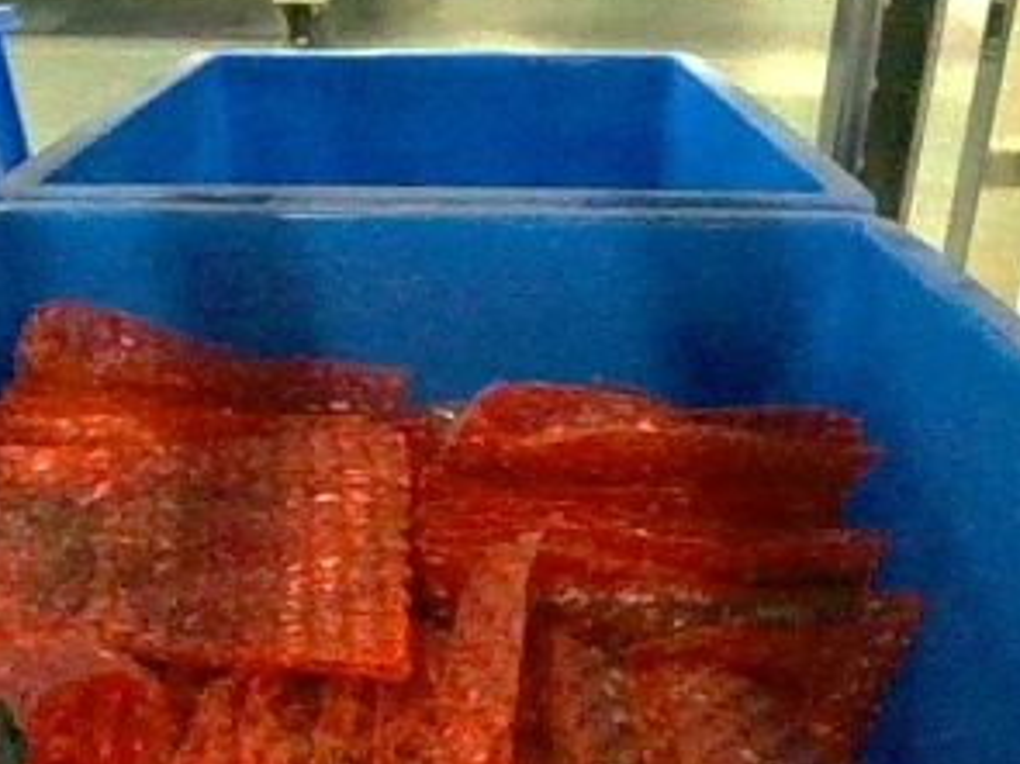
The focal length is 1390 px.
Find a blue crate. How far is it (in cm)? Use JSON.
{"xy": [344, 126], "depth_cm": 98.5}
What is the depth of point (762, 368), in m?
0.54
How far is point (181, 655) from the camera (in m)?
0.36
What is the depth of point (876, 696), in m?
0.43
